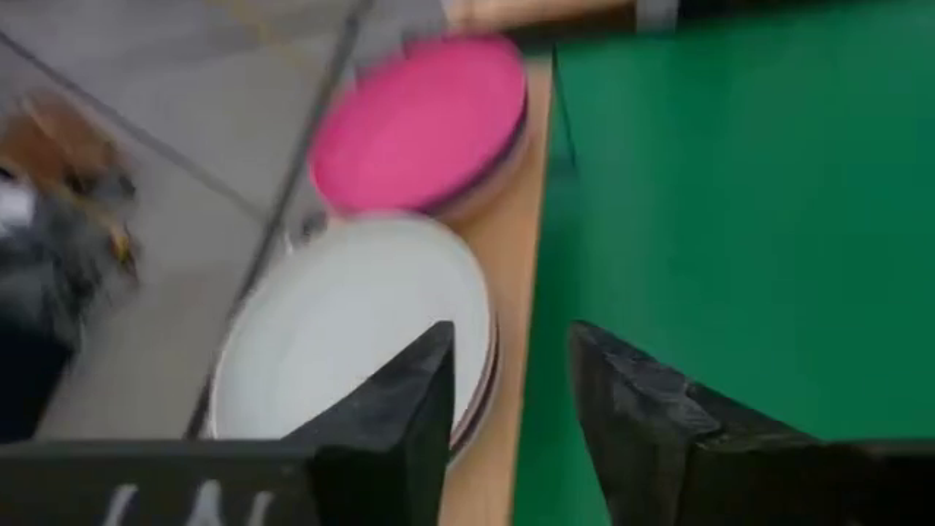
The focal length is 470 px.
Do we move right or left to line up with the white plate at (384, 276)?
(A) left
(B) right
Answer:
A
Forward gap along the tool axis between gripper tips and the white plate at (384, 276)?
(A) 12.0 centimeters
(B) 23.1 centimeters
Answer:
B
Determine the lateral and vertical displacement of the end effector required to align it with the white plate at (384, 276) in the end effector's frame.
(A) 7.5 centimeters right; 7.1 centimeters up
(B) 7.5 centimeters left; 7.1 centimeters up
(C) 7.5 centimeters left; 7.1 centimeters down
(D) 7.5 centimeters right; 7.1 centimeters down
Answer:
C
